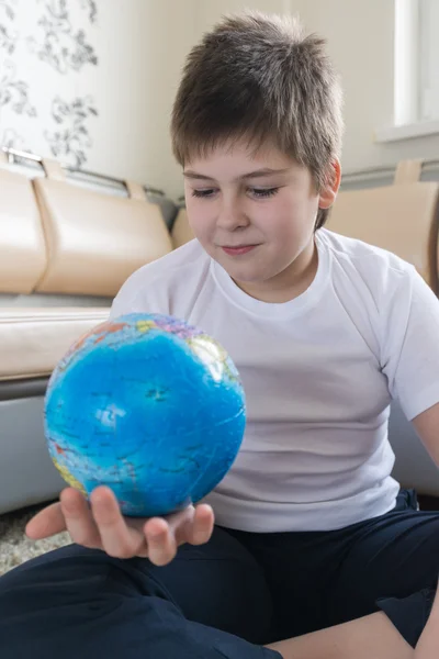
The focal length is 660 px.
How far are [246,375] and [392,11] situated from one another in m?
2.09

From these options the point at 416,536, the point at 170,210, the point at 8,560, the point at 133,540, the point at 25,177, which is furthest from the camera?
the point at 170,210

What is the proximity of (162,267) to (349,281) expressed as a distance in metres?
0.29

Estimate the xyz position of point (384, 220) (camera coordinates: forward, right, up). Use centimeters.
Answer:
(211, 53, 35)

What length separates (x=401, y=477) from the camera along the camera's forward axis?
5.00 feet

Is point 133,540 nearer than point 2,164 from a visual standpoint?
Yes

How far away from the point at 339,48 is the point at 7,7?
128cm

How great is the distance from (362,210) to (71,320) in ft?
3.57

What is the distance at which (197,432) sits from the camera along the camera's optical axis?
629mm

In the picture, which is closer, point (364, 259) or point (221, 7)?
point (364, 259)

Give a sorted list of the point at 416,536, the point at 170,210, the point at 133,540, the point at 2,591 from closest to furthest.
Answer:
the point at 133,540 < the point at 2,591 < the point at 416,536 < the point at 170,210

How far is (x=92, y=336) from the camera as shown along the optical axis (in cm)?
68

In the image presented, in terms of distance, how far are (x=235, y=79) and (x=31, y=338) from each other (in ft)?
2.67

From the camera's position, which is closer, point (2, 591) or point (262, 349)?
point (2, 591)

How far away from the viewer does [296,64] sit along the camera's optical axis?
947 mm

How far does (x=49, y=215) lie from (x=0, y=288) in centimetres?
31

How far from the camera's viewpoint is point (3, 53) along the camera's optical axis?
7.82ft

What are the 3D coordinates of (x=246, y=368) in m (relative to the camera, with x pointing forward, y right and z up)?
(0.97, 0.04, -0.06)

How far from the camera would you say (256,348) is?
96 cm

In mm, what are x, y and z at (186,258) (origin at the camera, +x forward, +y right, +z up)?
(1064, -54, 114)

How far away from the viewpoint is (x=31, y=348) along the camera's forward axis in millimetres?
1473

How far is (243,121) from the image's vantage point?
33.4 inches

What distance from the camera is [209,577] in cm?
84
